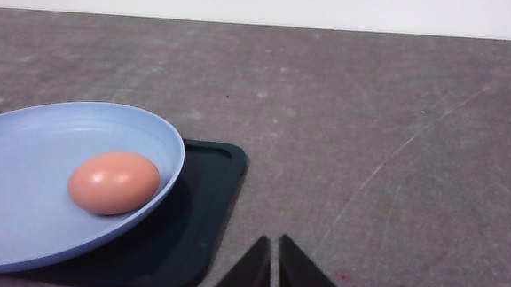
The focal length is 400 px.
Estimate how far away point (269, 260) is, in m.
0.107
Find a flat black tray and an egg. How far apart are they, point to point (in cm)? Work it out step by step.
Flat black tray: pixel (185, 240), depth: about 27.3 cm
Egg: pixel (114, 182), depth: about 26.5 cm
Offset in the image plane: about 6.0 cm
Depth offset = 27.3 - 26.5 = 0.8 cm
Straight-line distance = sqrt(offset in the image plane^2 + depth offset^2) = sqrt(6.0^2 + 0.8^2) = 6.1 cm
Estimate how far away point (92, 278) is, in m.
0.244
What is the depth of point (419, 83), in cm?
51.4
